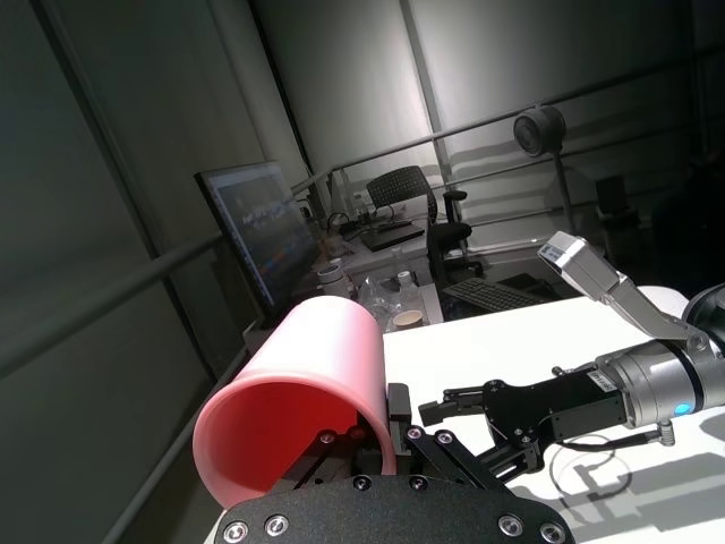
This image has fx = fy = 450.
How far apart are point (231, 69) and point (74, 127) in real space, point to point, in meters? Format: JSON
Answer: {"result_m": 1.497}
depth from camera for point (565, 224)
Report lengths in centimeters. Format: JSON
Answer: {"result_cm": 340.3}
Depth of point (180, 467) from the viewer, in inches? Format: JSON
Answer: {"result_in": 46.7}
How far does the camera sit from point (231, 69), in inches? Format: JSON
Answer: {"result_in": 96.7}
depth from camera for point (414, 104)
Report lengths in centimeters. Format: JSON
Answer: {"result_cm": 340.8}
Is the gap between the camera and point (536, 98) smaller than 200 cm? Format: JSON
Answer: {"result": false}
